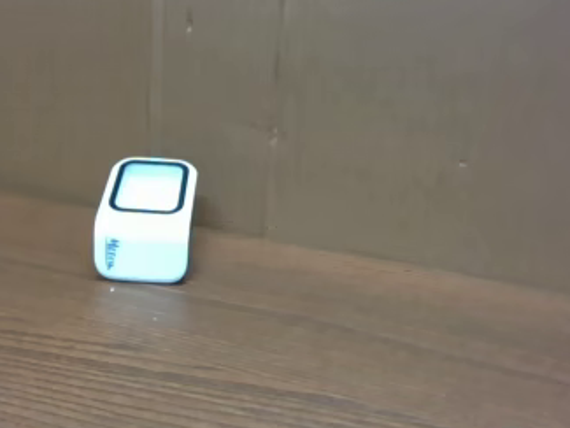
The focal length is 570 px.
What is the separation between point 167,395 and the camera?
38.3 cm

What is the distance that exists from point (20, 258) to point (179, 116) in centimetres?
23.4

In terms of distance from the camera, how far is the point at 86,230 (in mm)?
632

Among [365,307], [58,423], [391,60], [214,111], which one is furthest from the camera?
[214,111]

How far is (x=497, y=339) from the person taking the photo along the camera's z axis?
1.656ft

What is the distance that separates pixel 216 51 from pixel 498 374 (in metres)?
0.41

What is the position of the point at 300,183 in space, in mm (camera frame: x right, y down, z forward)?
(16, -33, 633)

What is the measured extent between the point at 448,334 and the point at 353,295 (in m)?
0.09

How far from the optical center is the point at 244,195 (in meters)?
0.66

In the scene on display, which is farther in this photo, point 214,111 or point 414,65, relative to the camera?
point 214,111

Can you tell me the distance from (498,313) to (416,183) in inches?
5.88

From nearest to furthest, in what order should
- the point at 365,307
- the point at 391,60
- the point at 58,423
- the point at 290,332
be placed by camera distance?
the point at 58,423 → the point at 290,332 → the point at 365,307 → the point at 391,60

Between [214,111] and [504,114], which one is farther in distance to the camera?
[214,111]

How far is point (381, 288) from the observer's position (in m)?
0.57

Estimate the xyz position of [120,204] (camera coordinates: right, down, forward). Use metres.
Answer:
(-0.158, -0.009, 0.532)

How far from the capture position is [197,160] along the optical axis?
2.146ft

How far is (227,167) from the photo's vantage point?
648 millimetres

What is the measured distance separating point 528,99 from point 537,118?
0.065 feet

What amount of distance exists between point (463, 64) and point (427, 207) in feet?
0.47

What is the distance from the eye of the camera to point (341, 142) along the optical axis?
0.61 meters

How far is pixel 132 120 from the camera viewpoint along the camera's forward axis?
65.9 centimetres

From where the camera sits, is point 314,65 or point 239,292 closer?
point 239,292

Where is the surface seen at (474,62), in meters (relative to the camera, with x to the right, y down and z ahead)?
(0.172, -0.139, 0.555)
